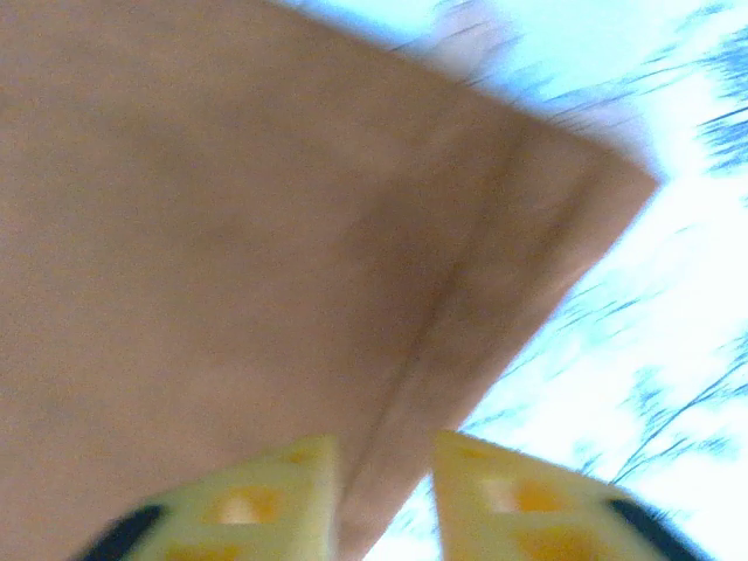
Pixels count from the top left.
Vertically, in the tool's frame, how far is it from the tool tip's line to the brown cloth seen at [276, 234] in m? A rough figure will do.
up by 0.03
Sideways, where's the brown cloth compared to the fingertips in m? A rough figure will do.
left by 0.03
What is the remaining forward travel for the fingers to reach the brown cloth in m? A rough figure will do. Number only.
0.05
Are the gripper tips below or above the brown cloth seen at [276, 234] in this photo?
below
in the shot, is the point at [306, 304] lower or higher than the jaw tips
higher
